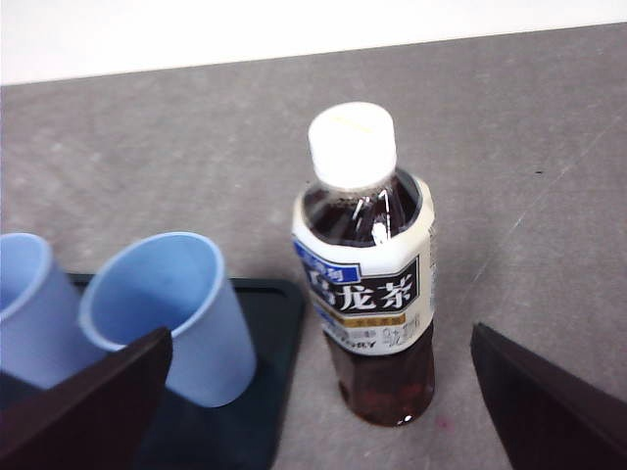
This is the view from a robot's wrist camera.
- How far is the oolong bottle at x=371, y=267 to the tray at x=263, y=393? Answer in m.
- Approx. 0.180 m.
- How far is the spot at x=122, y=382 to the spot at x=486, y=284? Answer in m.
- Approx. 0.294 m.
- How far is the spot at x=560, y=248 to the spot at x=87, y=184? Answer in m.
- Approx. 0.495 m.
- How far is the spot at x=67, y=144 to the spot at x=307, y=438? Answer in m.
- Approx. 0.511 m.
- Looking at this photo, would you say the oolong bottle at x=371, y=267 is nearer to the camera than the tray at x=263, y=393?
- Yes.
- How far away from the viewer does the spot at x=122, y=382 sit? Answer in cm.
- Approx. 9.7 cm.
